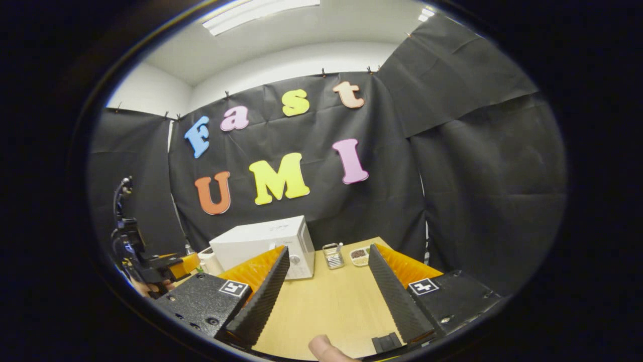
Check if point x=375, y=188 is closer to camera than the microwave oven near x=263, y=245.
nope

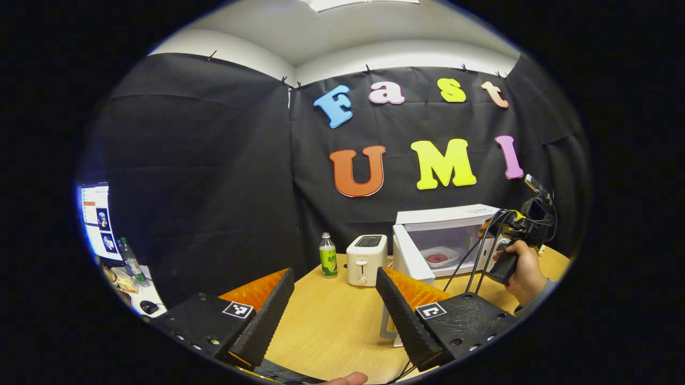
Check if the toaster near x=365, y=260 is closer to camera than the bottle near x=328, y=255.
yep

